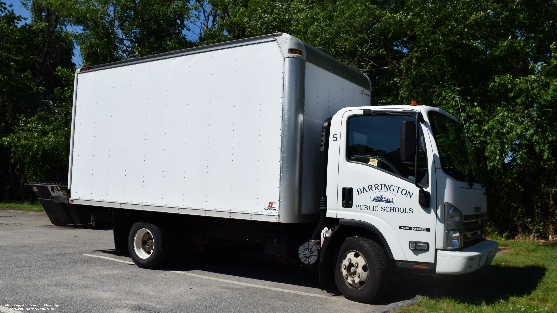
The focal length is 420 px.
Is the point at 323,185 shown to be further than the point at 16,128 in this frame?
No

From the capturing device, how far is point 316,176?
591cm

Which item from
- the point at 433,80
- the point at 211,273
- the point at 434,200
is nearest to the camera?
the point at 434,200

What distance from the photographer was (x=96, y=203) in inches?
302

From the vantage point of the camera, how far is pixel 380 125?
17.7 feet

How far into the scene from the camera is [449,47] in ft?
34.6

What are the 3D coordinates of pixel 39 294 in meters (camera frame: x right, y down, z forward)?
(-3.12, 1.80, 5.46)

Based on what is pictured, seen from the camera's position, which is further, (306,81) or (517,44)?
(517,44)

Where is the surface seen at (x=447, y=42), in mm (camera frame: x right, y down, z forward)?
(4221, -2849, 10445)

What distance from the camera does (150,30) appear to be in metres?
20.9

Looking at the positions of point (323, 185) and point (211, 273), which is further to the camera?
point (211, 273)

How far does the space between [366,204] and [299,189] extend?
0.89m

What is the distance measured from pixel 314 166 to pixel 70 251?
599cm

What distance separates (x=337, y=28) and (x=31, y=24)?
65.5 feet

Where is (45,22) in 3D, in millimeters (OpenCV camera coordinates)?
(-13944, -8049, 25047)

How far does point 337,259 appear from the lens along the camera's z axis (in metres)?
5.62

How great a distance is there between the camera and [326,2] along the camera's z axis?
49.5 feet

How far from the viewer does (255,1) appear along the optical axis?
1745 centimetres

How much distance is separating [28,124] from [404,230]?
20291 mm

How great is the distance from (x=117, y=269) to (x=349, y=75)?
515 cm

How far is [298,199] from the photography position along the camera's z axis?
18.2 feet

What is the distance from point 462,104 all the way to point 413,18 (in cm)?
297

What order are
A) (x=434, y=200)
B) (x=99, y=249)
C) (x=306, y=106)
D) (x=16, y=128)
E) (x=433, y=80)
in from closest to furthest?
(x=434, y=200), (x=306, y=106), (x=99, y=249), (x=433, y=80), (x=16, y=128)
